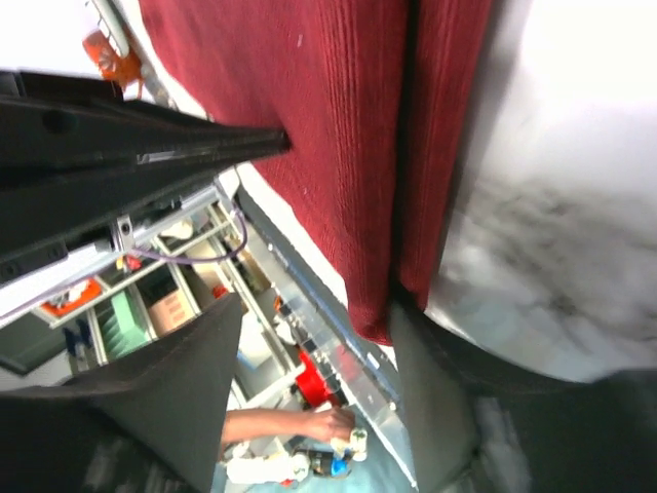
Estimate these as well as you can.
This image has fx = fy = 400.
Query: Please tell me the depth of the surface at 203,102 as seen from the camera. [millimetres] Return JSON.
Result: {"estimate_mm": 251}
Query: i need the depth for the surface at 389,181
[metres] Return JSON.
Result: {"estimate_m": 0.097}
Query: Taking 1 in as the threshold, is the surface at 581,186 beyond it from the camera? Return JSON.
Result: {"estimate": true}
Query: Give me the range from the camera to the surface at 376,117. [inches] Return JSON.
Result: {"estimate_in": 3.2}
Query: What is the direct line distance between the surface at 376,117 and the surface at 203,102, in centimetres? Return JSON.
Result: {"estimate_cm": 20.2}
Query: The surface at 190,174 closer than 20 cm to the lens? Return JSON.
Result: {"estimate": true}
